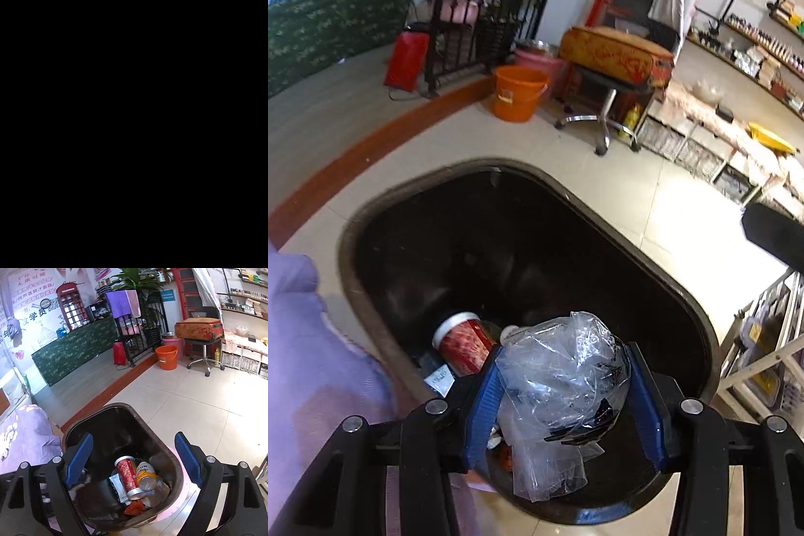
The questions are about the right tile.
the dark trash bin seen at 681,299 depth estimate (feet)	0.8
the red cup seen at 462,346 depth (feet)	1.3
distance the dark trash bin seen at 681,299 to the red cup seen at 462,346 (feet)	1.0
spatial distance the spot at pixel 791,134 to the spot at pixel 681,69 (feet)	2.9
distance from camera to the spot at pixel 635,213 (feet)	4.2
